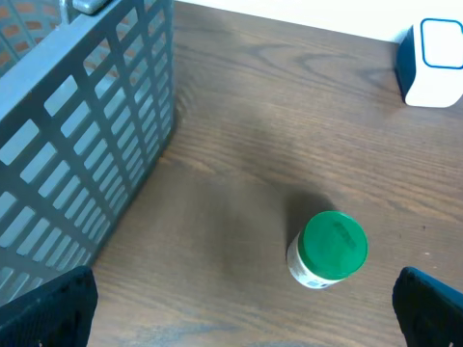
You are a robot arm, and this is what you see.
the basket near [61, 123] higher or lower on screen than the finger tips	higher
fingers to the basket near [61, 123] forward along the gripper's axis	0.113 m
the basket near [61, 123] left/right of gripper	left
